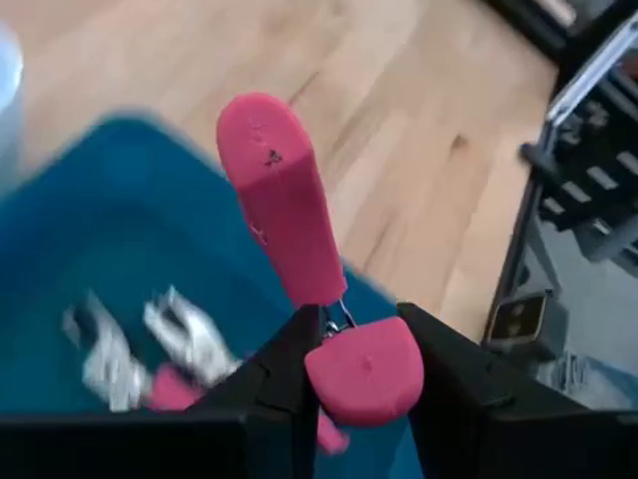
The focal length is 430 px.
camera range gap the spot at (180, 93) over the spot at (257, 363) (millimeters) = 231
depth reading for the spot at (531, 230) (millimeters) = 419
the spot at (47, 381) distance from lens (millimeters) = 207
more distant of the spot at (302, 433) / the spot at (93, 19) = spot at (93, 19)
